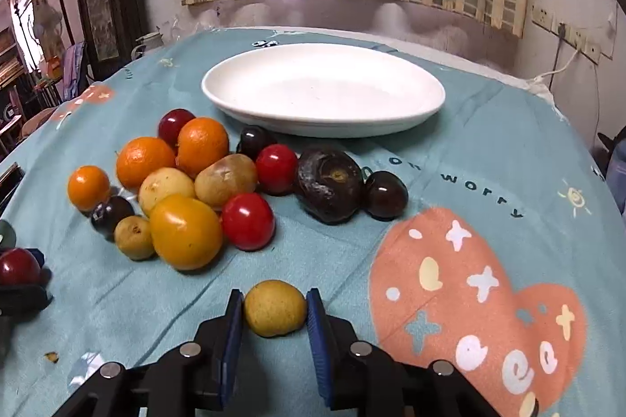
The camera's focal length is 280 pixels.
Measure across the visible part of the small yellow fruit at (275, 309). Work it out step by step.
Physical size ≈ 2.5 cm
Endpoints: (271, 279), (279, 336)
Apparent size = √((279 - 271)² + (336 - 279)²) = 58 px
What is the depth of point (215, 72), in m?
0.273
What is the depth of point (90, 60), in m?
1.342
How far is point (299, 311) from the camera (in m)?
0.112
